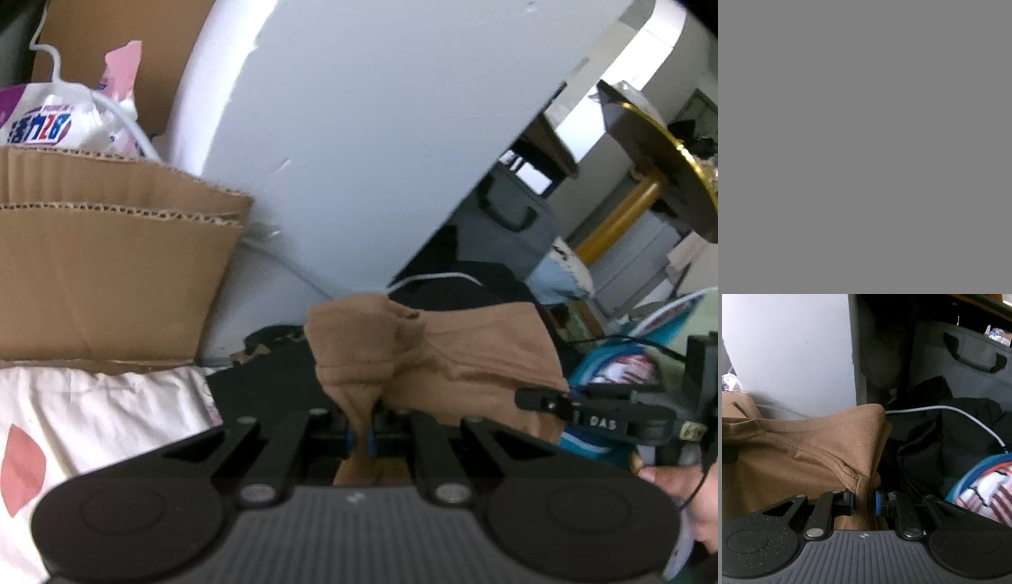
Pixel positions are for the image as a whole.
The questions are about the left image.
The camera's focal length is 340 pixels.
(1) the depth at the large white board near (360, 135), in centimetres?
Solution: Roughly 19.0 centimetres from the viewpoint.
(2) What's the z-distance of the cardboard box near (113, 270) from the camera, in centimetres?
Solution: Depth: 14.7 centimetres.
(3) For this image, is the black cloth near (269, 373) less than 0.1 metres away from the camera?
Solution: No
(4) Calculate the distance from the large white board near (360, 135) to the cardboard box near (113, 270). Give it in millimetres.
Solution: Roughly 170 millimetres.
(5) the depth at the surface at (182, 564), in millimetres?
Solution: It's 37 millimetres away.
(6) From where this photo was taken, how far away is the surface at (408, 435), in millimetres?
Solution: The camera is 93 millimetres from the surface at (408, 435).
